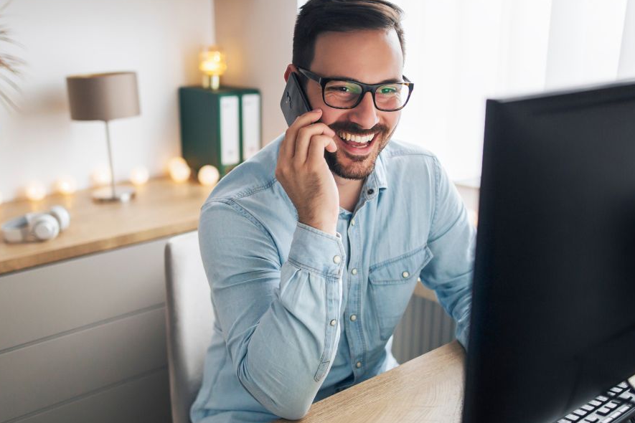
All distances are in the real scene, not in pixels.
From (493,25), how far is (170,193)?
4.28 ft

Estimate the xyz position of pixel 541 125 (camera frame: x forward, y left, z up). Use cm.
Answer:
(52, -18, 7)

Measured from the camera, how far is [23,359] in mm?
1825

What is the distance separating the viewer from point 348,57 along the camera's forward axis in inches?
46.5

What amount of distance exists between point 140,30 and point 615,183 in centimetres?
228

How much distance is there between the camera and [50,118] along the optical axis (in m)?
2.37

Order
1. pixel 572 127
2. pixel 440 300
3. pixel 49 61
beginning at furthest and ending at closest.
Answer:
1. pixel 49 61
2. pixel 440 300
3. pixel 572 127

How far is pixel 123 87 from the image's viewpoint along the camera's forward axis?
7.35 ft

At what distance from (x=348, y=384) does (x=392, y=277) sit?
0.77 feet

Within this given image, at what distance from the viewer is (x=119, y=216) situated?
2.14 m

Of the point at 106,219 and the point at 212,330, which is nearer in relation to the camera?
the point at 212,330

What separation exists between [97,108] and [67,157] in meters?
0.36

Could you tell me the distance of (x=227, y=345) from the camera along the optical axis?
3.60 ft

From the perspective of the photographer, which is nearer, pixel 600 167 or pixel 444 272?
pixel 600 167

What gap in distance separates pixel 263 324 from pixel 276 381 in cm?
9

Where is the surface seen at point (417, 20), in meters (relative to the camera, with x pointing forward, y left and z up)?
(2.03, -0.31, 0.60)

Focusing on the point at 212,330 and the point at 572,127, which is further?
the point at 212,330

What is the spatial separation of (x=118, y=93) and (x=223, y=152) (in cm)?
47

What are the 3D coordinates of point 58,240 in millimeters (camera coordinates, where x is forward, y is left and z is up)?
(1893, 775, -87)

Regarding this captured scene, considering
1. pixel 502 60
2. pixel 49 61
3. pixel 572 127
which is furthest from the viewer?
pixel 49 61

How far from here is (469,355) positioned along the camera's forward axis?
1.84ft

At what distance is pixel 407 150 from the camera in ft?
4.68

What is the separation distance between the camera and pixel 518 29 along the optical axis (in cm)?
179
